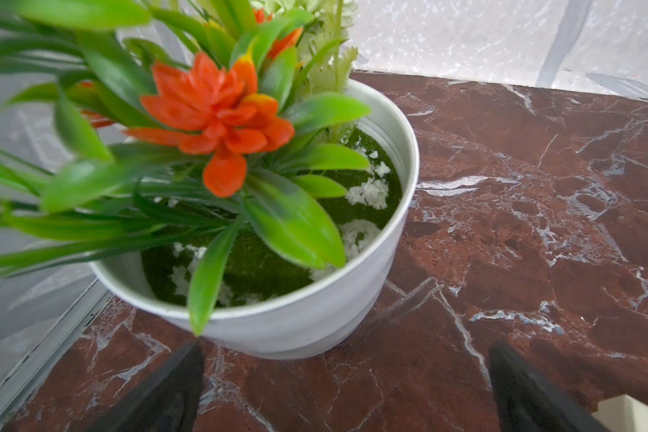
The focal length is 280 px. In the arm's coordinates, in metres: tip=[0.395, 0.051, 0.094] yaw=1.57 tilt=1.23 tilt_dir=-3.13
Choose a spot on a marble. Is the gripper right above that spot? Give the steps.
Marble: pixel (576, 247)
Where the gripper would land: (357, 409)
Gap right in the picture ≈ 0.166 m
Gap up in the picture ≈ 0.091 m
Picture right, in the arm's axes = (cos(yaw), sin(yaw)) = (cos(1.57), sin(1.57)) = (0.001, 1.000)
Picture up, in the arm's axes = (-sin(yaw), cos(yaw)) = (-1.000, 0.001)
Move = gap right * picture right + gap up * picture up = 0.166 * (0.001, 1.000) + 0.091 * (-1.000, 0.001) = (-0.091, 0.166) m
Goal = tip + move = (0.395, 0.051) + (-0.091, 0.166) = (0.304, 0.217) m
Distance to move = sqrt((-0.091)^2 + 0.166^2) = 0.189 m
Lined up (within 0.02 m)? 0.189 >= 0.02, so no
